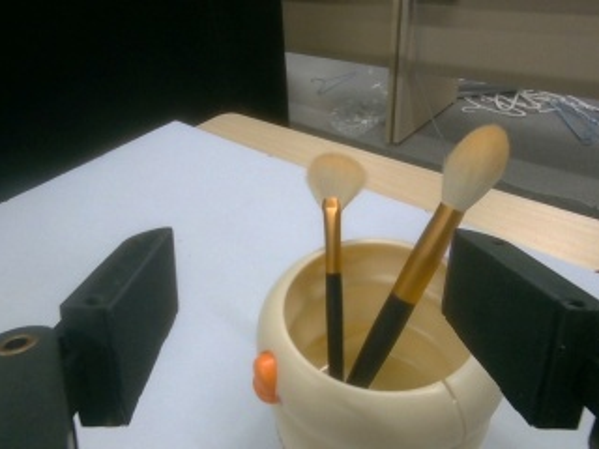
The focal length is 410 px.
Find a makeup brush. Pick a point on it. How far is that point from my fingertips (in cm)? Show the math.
Where the fingertips would meet: at (304, 248), depth ≈ 11.2 cm
Makeup brush: at (476, 163), depth ≈ 16.5 cm
Ahead = object depth - fingertip depth = 16.5 - 11.2 = 5.3 cm
Right of the fingertips ≈ 7.4 cm
Down from the fingertips ≈ -3.1 cm
Distance = √(ahead² + right² + down²) = √(5.3² + 7.4² + (-3.1)²) = 9.6 cm
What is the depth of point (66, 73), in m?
0.761
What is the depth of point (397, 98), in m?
1.813
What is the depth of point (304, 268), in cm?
19.5
